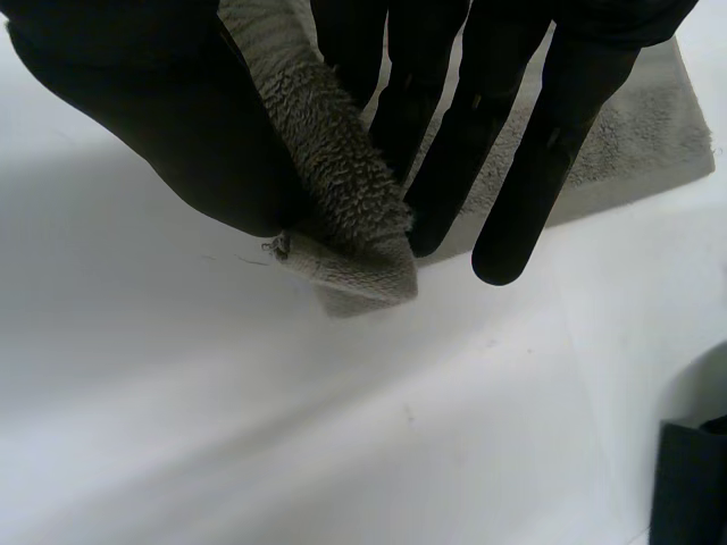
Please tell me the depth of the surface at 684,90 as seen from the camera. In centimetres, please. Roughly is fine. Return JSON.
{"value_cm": 29}
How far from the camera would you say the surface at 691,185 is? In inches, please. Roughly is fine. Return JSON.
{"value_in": 11}
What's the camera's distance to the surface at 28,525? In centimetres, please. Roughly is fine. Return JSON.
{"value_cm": 20}
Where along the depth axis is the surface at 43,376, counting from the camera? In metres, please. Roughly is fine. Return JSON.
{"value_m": 0.20}
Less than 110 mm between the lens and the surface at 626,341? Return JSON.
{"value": false}
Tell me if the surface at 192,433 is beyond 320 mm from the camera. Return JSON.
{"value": false}
